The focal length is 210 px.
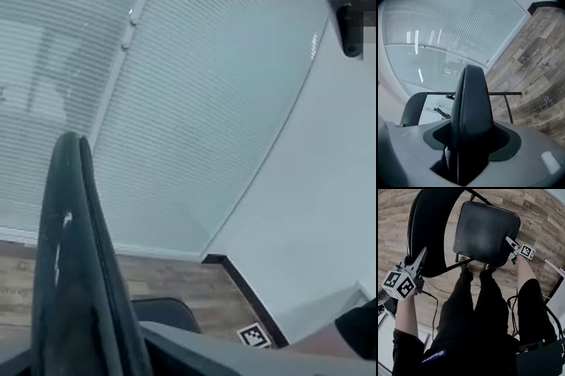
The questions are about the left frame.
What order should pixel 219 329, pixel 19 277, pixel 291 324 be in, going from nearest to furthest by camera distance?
pixel 19 277
pixel 219 329
pixel 291 324

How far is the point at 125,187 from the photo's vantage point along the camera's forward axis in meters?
1.117

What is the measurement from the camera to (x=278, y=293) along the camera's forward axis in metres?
1.525

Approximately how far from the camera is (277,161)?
1556mm

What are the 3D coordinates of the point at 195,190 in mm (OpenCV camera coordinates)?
(49, 13, 1373)

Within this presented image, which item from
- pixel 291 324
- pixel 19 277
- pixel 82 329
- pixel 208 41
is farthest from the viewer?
pixel 291 324

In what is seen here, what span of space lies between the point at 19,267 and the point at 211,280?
1373 mm

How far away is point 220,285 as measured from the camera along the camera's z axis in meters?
1.638

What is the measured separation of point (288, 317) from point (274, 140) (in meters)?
1.237

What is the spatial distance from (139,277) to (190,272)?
46.6cm

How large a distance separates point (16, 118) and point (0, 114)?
0.070 m

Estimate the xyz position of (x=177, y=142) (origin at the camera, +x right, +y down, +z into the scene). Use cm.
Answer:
(-4.9, -23.9, 115.0)

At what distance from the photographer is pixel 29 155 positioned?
786 mm

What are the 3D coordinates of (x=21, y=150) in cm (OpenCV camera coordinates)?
(-71.6, -19.9, 75.6)

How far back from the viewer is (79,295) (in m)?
0.062

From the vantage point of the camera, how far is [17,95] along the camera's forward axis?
2.164 feet

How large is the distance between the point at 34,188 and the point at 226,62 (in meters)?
1.159

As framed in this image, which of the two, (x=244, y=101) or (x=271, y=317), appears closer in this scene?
(x=244, y=101)

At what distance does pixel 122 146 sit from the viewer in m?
1.007

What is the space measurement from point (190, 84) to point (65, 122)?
613 mm

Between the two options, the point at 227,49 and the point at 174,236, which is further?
the point at 174,236

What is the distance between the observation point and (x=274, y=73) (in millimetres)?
1251

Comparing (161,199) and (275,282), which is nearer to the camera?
(161,199)
